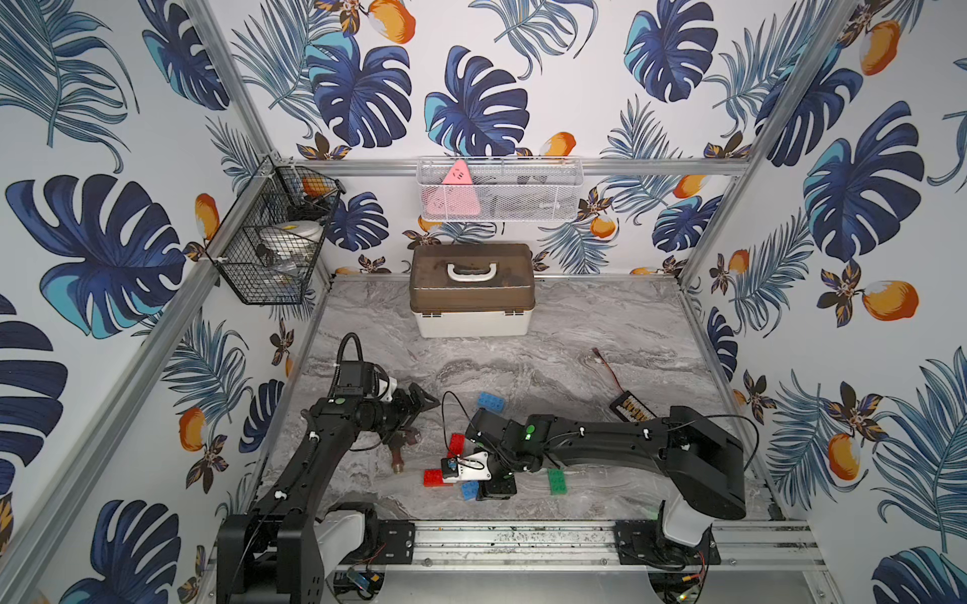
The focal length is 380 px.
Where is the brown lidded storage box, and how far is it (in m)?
(492, 294), 0.958 m
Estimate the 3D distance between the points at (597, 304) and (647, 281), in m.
0.224
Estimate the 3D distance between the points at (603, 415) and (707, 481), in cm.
50.2
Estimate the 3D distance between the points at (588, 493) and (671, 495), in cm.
17.9
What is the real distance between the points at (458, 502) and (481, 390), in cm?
26.9
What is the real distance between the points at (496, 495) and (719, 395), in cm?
67.2
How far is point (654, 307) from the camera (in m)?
1.172
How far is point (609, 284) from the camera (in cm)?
123.1
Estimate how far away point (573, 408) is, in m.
0.945
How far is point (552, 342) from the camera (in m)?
1.083
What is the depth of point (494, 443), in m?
0.636
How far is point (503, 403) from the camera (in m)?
0.945
